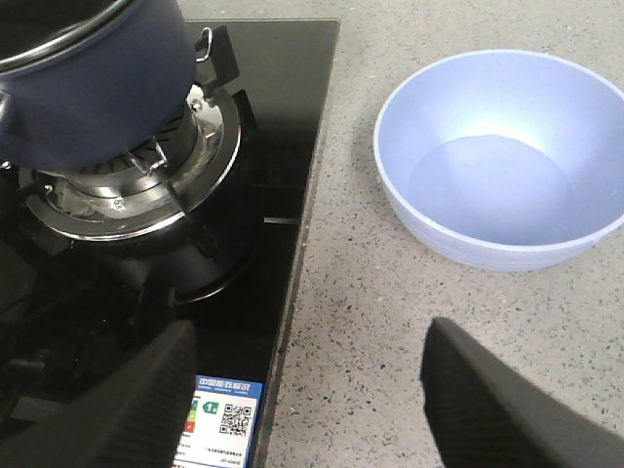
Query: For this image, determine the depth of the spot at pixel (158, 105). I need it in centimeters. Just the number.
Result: 30.1
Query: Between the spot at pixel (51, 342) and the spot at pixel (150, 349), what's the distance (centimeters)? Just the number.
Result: 25.9
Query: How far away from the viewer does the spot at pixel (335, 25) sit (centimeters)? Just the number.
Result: 45.8
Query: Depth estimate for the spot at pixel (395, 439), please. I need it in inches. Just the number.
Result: 10.3
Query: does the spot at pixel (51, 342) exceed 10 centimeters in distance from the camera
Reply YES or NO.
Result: YES.
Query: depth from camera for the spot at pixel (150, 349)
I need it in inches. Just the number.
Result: 3.7
